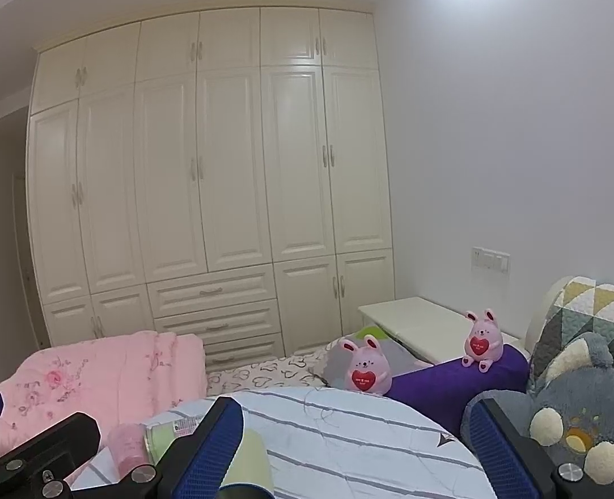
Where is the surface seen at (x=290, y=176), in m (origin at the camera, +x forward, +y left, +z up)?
(2.101, 0.105, 0.443)

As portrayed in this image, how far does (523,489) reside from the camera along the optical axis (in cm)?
5.8

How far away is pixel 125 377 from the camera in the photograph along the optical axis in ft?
3.525

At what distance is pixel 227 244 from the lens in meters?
2.044

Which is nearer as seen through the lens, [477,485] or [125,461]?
[477,485]

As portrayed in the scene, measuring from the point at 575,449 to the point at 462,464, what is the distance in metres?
0.416

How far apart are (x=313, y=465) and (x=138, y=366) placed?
103.8 cm

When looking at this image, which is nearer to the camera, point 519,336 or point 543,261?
point 543,261

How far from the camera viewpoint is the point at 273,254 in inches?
83.10

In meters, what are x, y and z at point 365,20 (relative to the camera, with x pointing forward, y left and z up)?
(2.122, -0.348, 1.690)

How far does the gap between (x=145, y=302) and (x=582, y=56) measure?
2.378m

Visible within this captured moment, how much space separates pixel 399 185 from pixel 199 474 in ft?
7.038

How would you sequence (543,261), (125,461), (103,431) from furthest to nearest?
1. (543,261)
2. (103,431)
3. (125,461)

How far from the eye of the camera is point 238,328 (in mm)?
2079

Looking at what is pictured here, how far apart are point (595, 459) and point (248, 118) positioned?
2.202 m

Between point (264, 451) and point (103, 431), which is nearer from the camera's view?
point (264, 451)

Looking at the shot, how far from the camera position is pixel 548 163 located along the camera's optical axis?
0.978 metres

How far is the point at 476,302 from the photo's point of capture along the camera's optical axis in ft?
4.760

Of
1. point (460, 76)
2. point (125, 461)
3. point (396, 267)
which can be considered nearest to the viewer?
point (125, 461)

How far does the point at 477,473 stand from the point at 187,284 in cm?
192.0

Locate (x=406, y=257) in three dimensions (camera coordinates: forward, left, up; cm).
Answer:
(209.6, -61.0, -4.3)

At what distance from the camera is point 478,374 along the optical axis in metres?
0.797

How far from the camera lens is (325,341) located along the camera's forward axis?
2.204 metres
